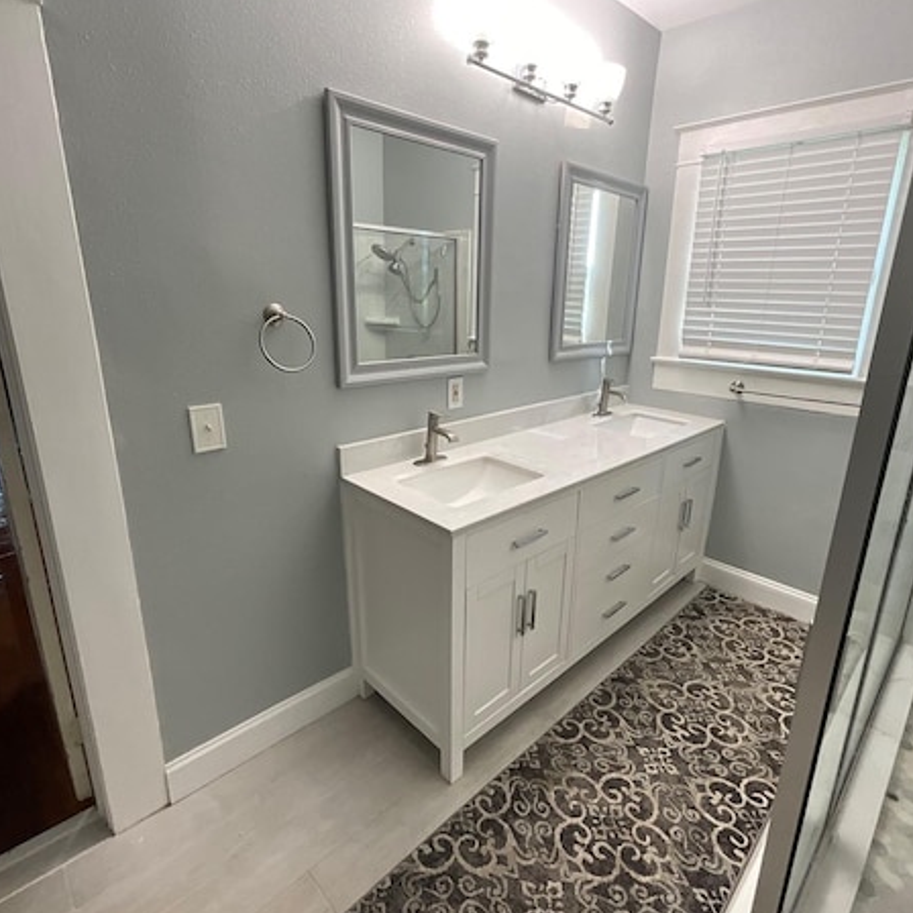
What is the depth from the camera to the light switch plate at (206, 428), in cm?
132.8
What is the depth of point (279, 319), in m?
1.374
